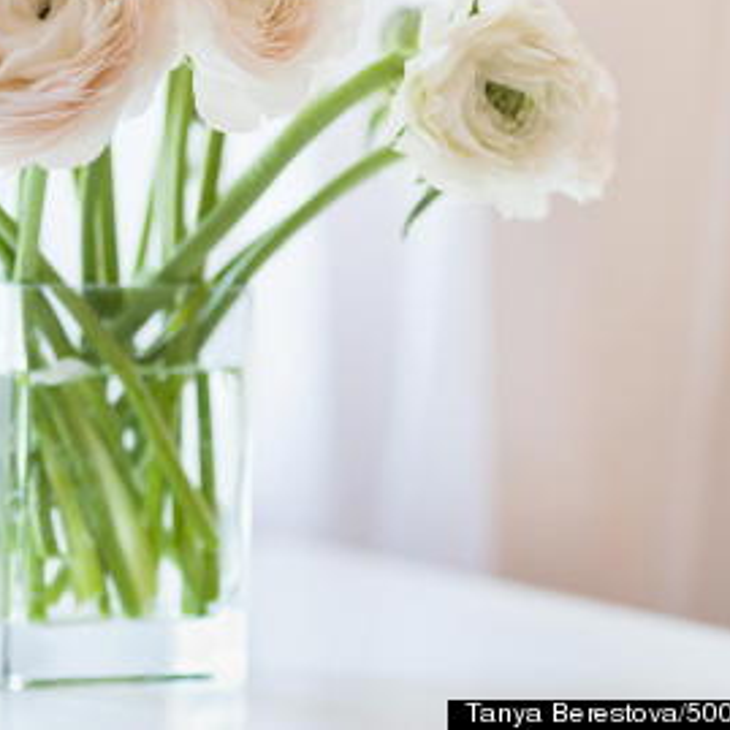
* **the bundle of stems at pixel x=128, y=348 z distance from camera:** 835 millimetres
